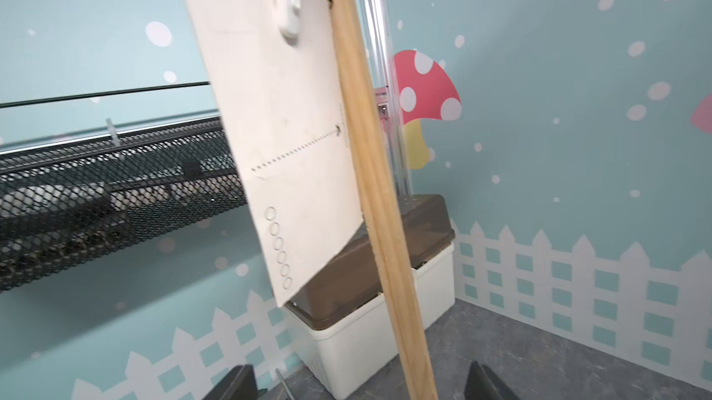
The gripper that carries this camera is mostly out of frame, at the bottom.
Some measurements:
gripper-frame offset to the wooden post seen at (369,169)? right: 0.9 centimeters / up: 2.1 centimeters / forward: 14.7 centimeters
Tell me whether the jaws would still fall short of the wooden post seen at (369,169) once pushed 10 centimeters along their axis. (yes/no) yes
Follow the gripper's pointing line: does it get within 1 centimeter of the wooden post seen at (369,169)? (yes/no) no
